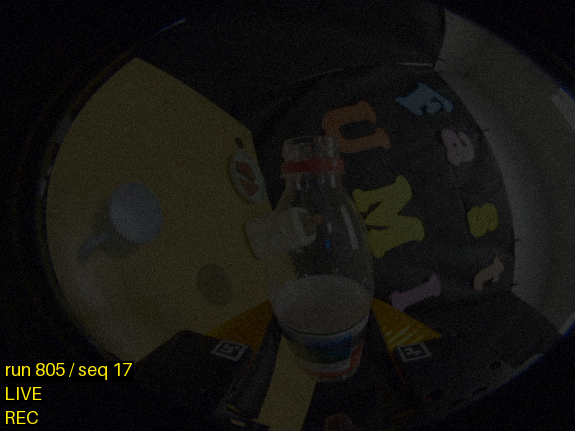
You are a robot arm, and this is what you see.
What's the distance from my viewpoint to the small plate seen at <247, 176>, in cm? 67.9 cm.
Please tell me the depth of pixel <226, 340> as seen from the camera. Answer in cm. 7.4 cm.
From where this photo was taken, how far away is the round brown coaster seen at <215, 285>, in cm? 37.1 cm.
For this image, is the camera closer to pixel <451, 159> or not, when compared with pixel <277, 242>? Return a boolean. False
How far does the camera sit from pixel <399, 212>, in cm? 74.8 cm.
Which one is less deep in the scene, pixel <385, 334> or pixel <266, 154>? Pixel <385, 334>.
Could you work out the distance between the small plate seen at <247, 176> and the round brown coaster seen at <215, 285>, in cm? 44.3 cm.
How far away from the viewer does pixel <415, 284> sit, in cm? 71.9 cm.
